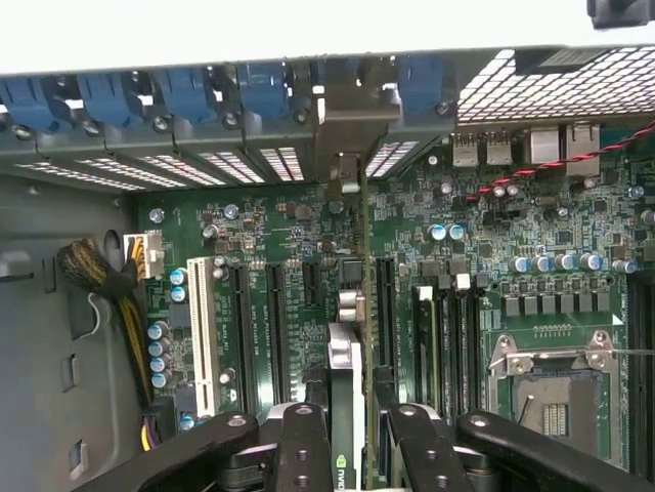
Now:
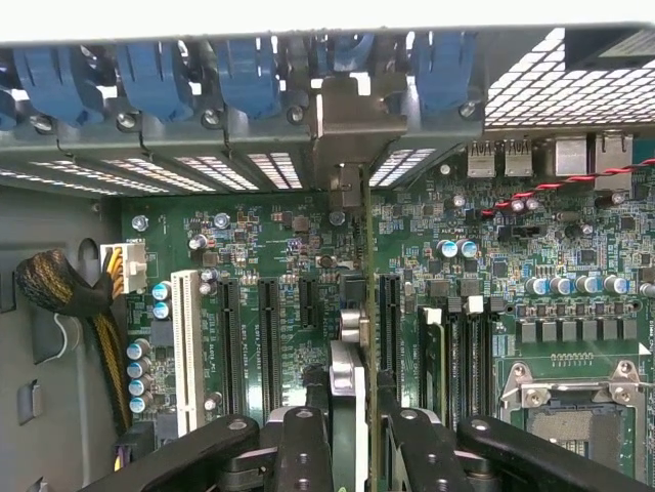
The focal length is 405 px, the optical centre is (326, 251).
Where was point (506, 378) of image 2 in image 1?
[492, 349]
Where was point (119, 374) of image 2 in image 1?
[141, 353]
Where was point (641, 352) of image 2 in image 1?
[614, 322]
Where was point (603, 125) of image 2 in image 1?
[571, 117]
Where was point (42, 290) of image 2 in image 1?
[81, 272]
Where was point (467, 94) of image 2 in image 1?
[440, 96]
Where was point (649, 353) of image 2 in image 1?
[621, 323]
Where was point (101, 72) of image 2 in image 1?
[141, 84]
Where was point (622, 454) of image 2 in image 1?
[599, 415]
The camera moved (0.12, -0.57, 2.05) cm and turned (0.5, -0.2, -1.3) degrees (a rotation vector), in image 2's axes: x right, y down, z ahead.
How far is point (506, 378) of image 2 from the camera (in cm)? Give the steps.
Same point in image 1: (492, 349)
Lens distortion: small
Without the rotation = (492, 349) rotated by (-0.5, 0.2, 1.3) degrees = (492, 357)
Parallax in y = 357 - 378 = -21 px
Pixels from centre = 357 - 251 = 106 px
Depth = (focal length · move down - pixels from centre · move ahead) / parallax = (405 · (-0.57) - 106 · 2.05) / (-21) = (-230.85 - 217.3) / (-21) = -448.15 / (-21) = 21.3 cm
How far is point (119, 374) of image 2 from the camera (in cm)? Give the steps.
Same point in image 1: (141, 353)
Lens distortion: small
Without the rotation = (141, 353) rotated by (-0.5, 0.2, 1.3) degrees = (140, 352)
Parallax in y = 352 - 374 = -22 px
Pixels from centre = 352 - 251 = 101 px
Depth = (focal length · move down - pixels from centre · move ahead) / parallax = (405 · (-0.57) - 101 · 2.05) / (-22) = (-230.85 - 207.05) / (-22) = -437.9 / (-22) = 19.9 cm
